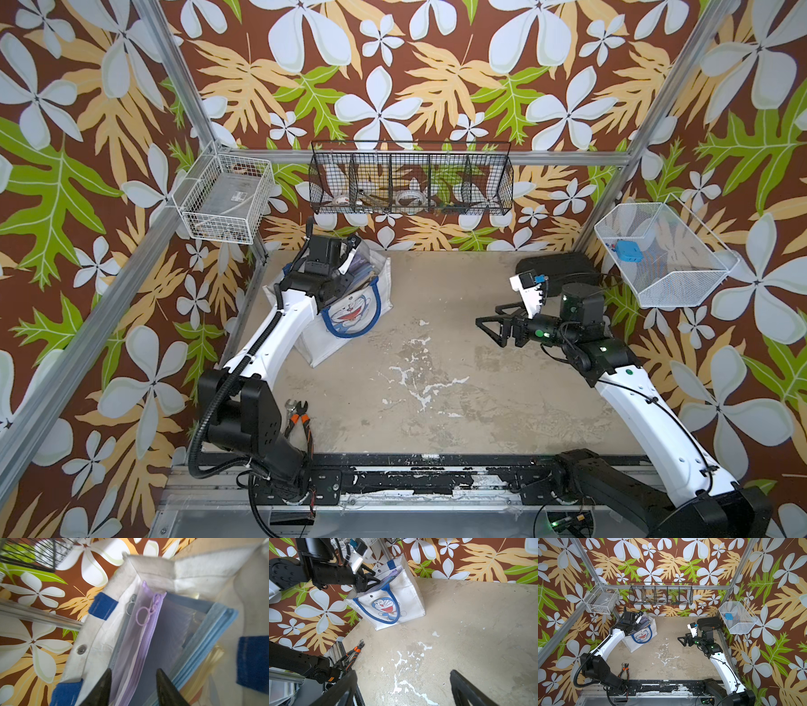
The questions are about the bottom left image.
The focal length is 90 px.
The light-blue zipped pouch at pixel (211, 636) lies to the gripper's right.
